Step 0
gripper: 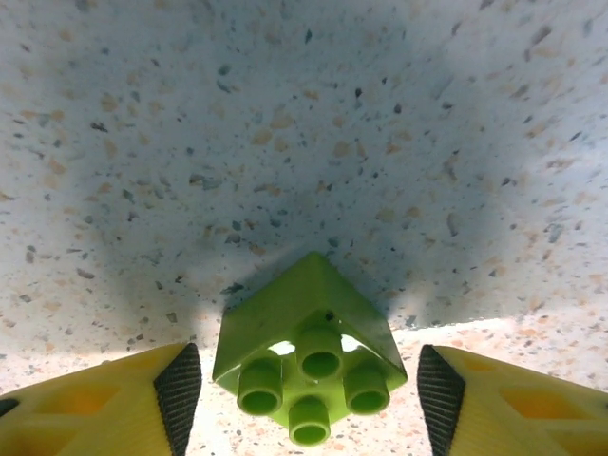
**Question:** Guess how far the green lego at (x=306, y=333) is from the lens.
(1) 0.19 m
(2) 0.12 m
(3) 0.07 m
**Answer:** 3

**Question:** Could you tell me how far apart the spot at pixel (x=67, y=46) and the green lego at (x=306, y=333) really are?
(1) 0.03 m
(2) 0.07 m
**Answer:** 2

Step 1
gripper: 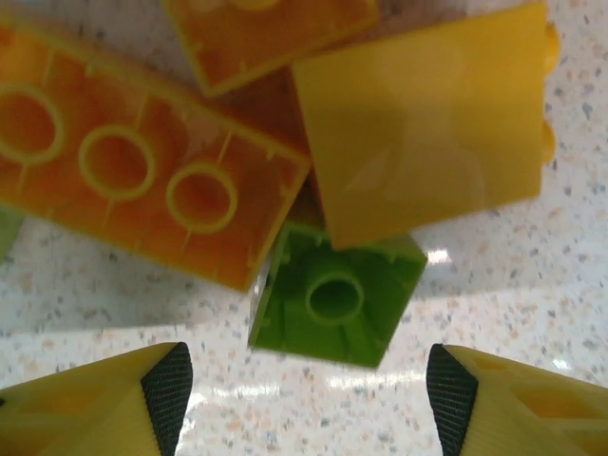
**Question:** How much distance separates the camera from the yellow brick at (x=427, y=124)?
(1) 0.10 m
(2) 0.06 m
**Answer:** 2

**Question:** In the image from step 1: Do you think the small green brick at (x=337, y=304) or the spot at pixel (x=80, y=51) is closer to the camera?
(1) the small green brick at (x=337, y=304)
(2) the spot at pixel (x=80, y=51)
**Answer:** 2

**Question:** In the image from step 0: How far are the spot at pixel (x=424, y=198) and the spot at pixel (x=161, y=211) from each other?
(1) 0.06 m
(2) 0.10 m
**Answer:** 1

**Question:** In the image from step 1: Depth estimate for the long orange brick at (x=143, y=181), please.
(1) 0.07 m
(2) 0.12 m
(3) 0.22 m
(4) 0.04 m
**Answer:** 1

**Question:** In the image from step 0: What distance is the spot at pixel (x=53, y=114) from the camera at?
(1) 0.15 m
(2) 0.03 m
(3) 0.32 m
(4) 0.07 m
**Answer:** 4

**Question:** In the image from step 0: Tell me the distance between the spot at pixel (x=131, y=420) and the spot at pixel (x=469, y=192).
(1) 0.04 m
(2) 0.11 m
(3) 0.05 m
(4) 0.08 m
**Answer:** 4

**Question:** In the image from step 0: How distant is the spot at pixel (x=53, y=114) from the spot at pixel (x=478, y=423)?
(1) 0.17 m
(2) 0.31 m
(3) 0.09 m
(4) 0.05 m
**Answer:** 3

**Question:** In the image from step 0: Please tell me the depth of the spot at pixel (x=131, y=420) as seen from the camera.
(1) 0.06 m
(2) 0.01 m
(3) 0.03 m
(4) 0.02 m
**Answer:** 1

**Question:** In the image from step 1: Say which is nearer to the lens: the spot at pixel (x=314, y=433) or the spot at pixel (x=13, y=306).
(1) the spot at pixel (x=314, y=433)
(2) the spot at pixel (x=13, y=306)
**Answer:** 2

